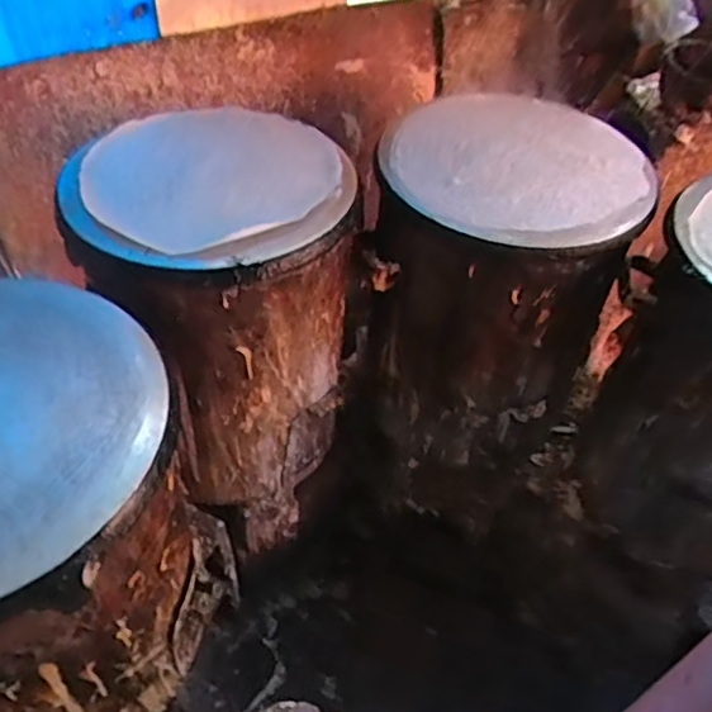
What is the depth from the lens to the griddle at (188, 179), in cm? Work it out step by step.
Opposite edges: (55, 198), (356, 173)
Physical size parallel to the image plane ~ 39.2 cm
Size in the image = sqrt((356 - 55)**2 + (198 - 173)**2) = 302 px
Focal length ~ 710 px
Distance = focal length * physical size / size in the image = 710 * 39.2 / 302 = 92.2 cm
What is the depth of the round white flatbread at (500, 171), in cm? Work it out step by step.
Opposite edges: (377, 148), (658, 194)
Physical size parallel to the image plane ~ 40.3 cm
Size in the image = sqrt((658 - 377)**2 + (194 - 148)**2) = 285 px
Distance = focal length * physical size / size in the image = 710 * 40.3 / 285 = 100.4 cm
